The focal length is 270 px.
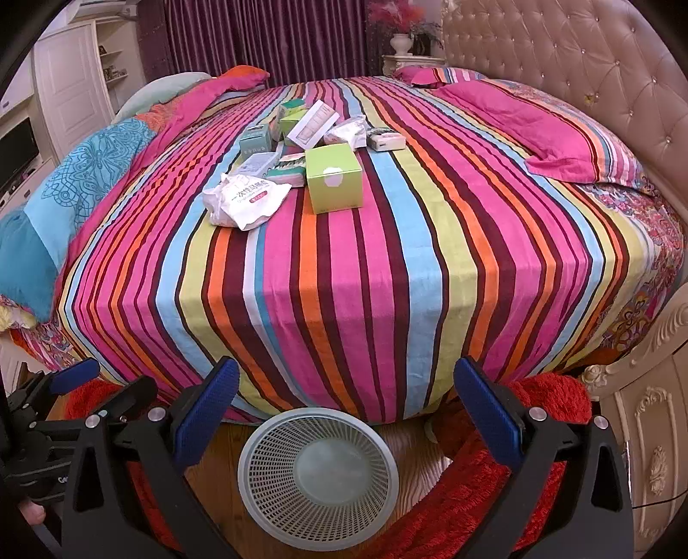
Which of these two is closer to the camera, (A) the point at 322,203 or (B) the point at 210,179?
(A) the point at 322,203

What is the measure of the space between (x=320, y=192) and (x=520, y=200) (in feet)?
0.849

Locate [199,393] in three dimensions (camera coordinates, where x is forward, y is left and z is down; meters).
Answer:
(0.075, 0.052, 0.038)

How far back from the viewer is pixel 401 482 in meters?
0.474

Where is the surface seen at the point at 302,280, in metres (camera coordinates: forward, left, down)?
(0.237, 0.041, -0.003)

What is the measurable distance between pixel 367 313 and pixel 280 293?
0.081 meters

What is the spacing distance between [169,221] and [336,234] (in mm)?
263

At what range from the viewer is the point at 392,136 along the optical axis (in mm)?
369

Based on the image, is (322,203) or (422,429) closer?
(322,203)

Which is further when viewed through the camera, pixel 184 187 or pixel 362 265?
pixel 184 187

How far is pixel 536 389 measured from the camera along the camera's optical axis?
0.687 ft

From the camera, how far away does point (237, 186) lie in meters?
0.268

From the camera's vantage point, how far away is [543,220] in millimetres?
257

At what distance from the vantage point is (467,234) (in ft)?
0.824

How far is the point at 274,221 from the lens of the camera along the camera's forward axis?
28.2 centimetres

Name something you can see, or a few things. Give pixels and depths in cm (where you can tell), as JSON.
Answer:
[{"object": "teal box", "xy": [256, 140], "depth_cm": 37.6}, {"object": "crumpled white wrapper", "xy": [245, 200], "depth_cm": 26.3}, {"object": "tufted headboard", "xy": [559, 56]}, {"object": "white mesh waste basket", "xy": [318, 473]}, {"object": "blue patterned quilt", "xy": [73, 185]}, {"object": "red shaggy rug", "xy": [557, 395]}]

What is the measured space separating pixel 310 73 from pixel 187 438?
10.285ft

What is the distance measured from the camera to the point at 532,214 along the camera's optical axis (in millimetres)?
264
